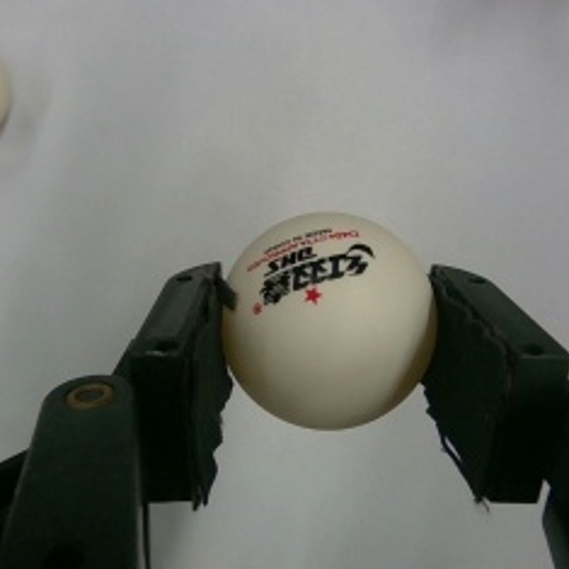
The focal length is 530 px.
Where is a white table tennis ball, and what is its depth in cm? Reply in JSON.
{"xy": [330, 320], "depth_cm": 7.4}
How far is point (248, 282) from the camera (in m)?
0.082
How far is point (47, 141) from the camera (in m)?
0.231
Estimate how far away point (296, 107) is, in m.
0.241
